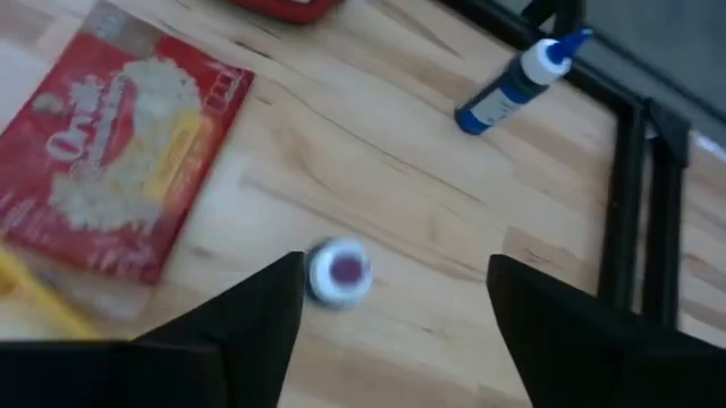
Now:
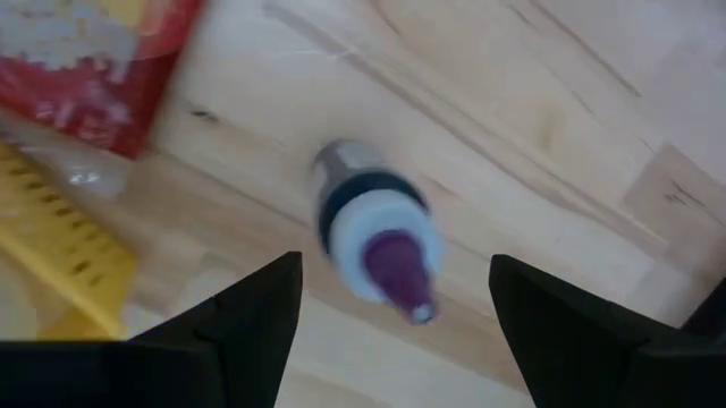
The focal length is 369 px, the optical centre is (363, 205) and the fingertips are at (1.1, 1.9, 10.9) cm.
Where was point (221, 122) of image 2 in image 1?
[213, 256]
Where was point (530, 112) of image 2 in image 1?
[418, 220]
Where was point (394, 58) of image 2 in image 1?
[326, 201]
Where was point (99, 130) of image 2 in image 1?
[130, 268]
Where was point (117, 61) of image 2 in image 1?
[147, 222]
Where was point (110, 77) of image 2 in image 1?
[142, 233]
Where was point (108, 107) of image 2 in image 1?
[138, 252]
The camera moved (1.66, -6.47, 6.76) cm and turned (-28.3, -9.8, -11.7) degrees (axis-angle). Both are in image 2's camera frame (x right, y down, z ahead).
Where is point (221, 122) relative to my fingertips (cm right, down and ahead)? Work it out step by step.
Match in image 1: (213, 256)
Lens distortion: small
With the camera's turn undone = (213, 256) rotated by (28.3, 9.8, 11.7) degrees = (287, 44)
Parallax in y = 44 - 122 = -78 px
Pixels from centre = 44 - 205 = -161 px
Depth = (focal length × move down - pixels from centre × move ahead) / parallax = (369 × (-6.47) - (-161) × 6.76) / (-78) = (-2387.43 - (-1088.36)) / (-78) = -1299.07 / (-78) = 16.7 cm
Right of the camera = (x - centre x) × depth / focal length = (221 - 363) × 16.7 / 369 = -6.4 cm
Down from the camera = (y - centre y) × depth / focal length = (122 - 205) × 16.7 / 369 = -3.8 cm
Offset = (right, down, depth) - fingertips = (-6.4, -3.8, 16.7) - (1.1, 1.9, 10.9) = (-7.5, -5.7, 5.8) cm
Would the fingertips close on that exact spot? no
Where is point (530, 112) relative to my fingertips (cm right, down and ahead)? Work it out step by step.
Match in image 1: (418, 220)
Lens distortion: small
With the camera's turn undone = (418, 220) rotated by (28.3, 9.8, 11.7) degrees = (511, 43)
Parallax in y = 43 - 112 = -69 px
Pixels from centre = 43 - 205 = -162 px
Depth = (focal length × move down - pixels from centre × move ahead) / parallax = (369 × (-6.47) - (-162) × 6.76) / (-69) = (-2387.43 - (-1095.12)) / (-69) = -1292.31 / (-69) = 18.7 cm
Right of the camera = (x - centre x) × depth / focal length = (530 - 363) × 18.7 / 369 = 8.5 cm
Down from the camera = (y - centre y) × depth / focal length = (112 - 205) × 18.7 / 369 = -4.7 cm
Offset = (right, down, depth) - fingertips = (8.5, -4.7, 18.7) - (1.1, 1.9, 10.9) = (7.4, -6.6, 7.8) cm
Would the fingertips close on that exact spot? no
